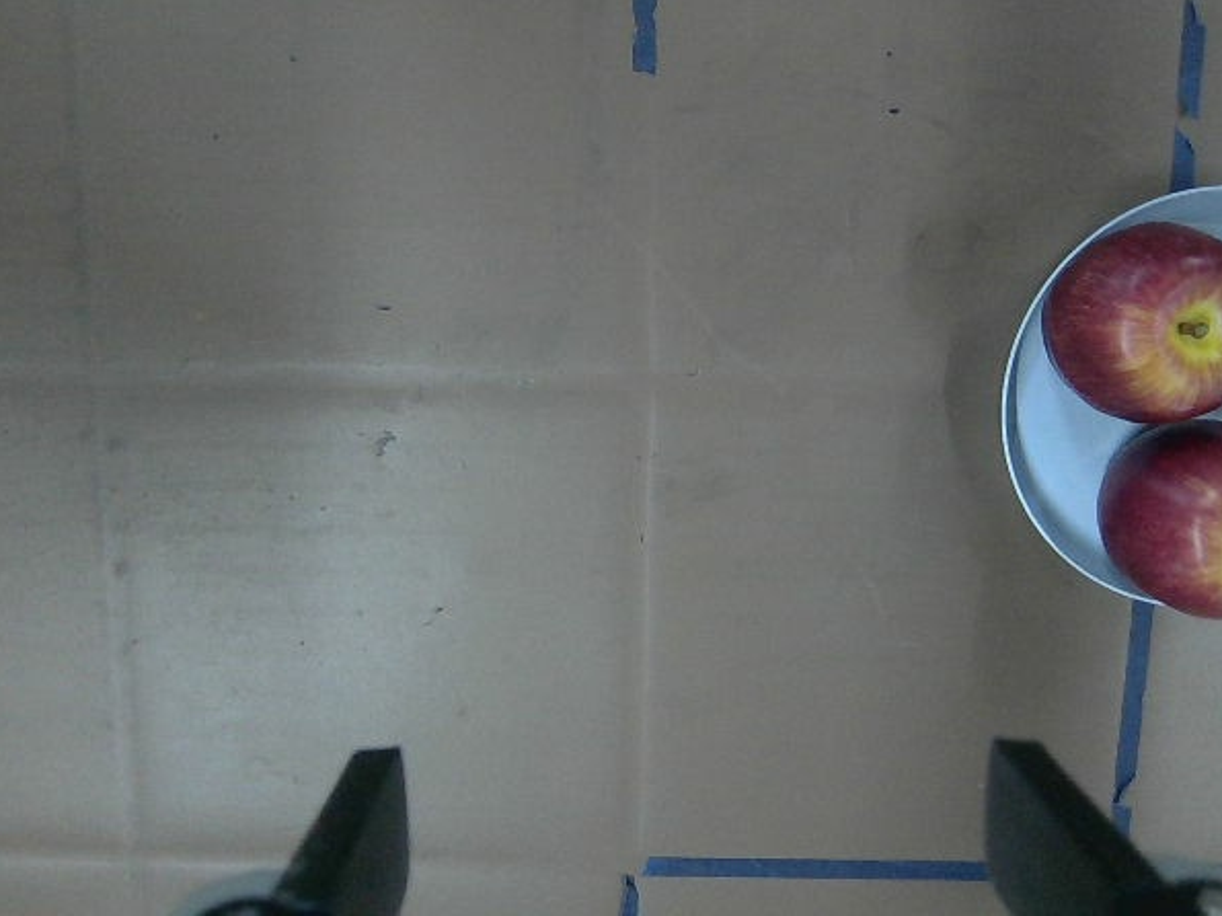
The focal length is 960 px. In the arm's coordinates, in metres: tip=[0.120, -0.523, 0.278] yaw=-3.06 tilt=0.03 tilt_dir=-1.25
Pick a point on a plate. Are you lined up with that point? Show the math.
Plate: pixel (1060, 442)
Going straight down, the gripper lands at: (653, 502)
Offset right in the image ≈ 0.180 m
Offset up in the image ≈ 0.025 m
Image right, in the arm's axes = (cos(yaw), sin(yaw)) = (cos(-3.06), sin(-3.06)) = (-0.997, -0.082)
Image up, in the arm's axes = (-sin(yaw), cos(yaw)) = (0.082, -0.997)
Move = offset right × image right + offset up × image up = 0.180 × (-0.997, -0.082) + 0.025 × (0.082, -0.997) = (-0.177, -0.040) m
Goal = tip + move = (0.120, -0.523) + (-0.177, -0.040) = (-0.057, -0.563) m
Distance to move = √((-0.177)² + (-0.040)²) = 0.181 m
Lined up (within 0.02 m)? 0.181 ≥ 0.02, so no
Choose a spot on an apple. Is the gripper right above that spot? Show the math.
Apple: pixel (1157, 319)
Going straight down, the gripper lands at: (653, 502)
Offset right in the image ≈ 0.187 m
Offset up in the image ≈ 0.077 m
Image right, in the arm's axes = (cos(yaw), sin(yaw)) = (cos(-3.06), sin(-3.06)) = (-0.997, -0.082)
Image up, in the arm's axes = (-sin(yaw), cos(yaw)) = (0.082, -0.997)
Move = offset right × image right + offset up × image up = 0.187 × (-0.997, -0.082) + 0.077 × (0.082, -0.997) = (-0.180, -0.092) m
Goal = tip + move = (0.120, -0.523) + (-0.180, -0.092) = (-0.060, -0.615) m
Distance to move = √((-0.180)² + (-0.092)²) = 0.202 m
Lined up (within 0.02 m)? 0.202 ≥ 0.02, so no
